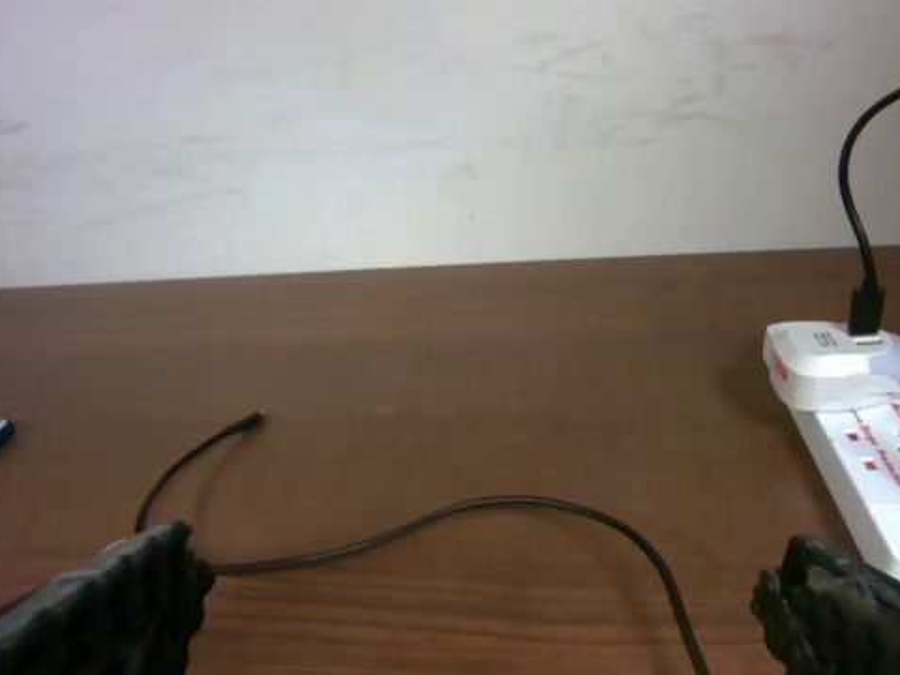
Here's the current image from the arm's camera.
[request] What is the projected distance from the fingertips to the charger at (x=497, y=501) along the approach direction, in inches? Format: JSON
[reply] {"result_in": 8}
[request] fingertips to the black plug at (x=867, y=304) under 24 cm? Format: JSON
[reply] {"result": false}
